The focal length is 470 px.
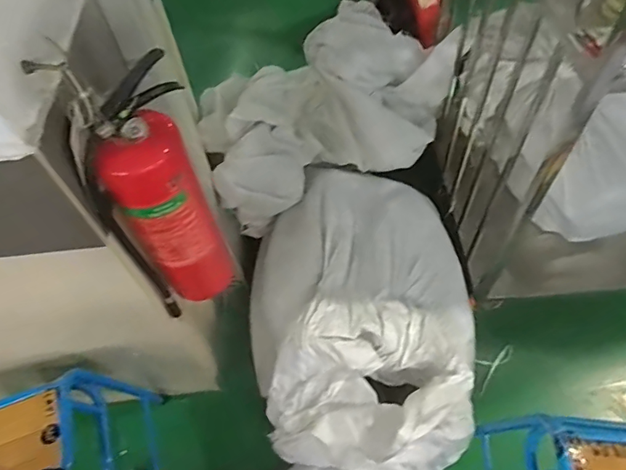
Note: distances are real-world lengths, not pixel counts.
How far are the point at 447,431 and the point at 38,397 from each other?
0.833 meters

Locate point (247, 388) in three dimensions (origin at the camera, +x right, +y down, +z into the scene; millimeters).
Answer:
(-212, 499, 1546)

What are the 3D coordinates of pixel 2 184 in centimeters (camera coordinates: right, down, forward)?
(-37.8, -6.1, 57.8)

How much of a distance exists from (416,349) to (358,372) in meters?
0.136

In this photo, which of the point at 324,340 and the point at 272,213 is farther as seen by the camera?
the point at 272,213

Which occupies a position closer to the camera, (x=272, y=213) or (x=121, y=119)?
(x=121, y=119)

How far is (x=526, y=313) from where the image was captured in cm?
134.1

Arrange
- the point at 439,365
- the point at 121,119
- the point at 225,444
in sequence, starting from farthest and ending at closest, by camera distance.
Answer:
the point at 225,444 → the point at 439,365 → the point at 121,119

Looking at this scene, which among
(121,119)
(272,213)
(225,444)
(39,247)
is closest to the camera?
(121,119)

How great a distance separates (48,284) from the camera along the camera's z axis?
2.582 ft

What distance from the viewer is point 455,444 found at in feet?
3.511

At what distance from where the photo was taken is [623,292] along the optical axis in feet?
4.100

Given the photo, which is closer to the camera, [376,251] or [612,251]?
[376,251]

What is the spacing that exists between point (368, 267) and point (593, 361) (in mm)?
663

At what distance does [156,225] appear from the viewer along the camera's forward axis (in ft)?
2.375

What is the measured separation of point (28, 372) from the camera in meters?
1.090

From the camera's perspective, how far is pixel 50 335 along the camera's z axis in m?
0.934

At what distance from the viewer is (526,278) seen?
1.451 metres

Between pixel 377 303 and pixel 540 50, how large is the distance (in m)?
0.715

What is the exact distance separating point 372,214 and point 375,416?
1.565 feet

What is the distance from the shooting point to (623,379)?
1271 mm

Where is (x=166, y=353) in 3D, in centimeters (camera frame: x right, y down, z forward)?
(-32.8, 26.5, 106.2)

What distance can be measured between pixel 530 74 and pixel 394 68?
13.38 inches
